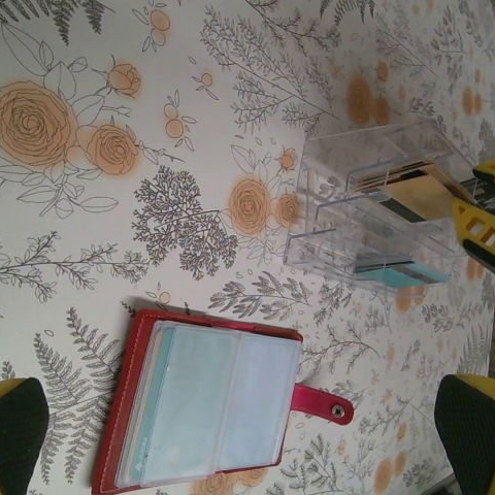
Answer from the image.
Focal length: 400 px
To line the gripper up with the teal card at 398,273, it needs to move 14.9 cm right.
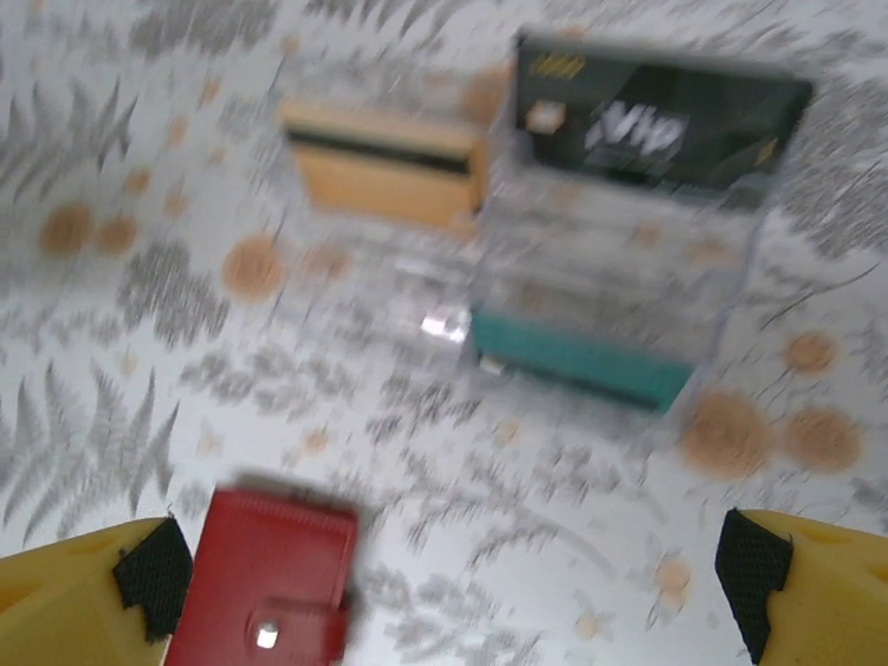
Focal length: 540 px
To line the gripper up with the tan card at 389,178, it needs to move 2.5 cm left.
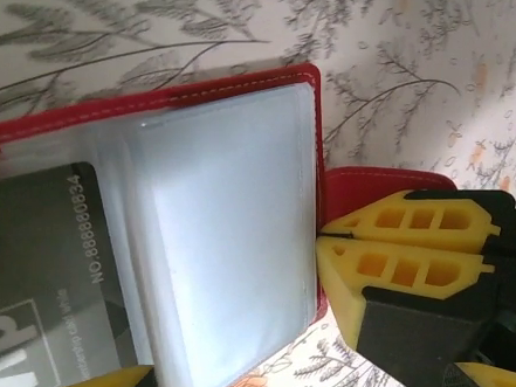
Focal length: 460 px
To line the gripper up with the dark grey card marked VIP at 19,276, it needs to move 6.4 cm left.
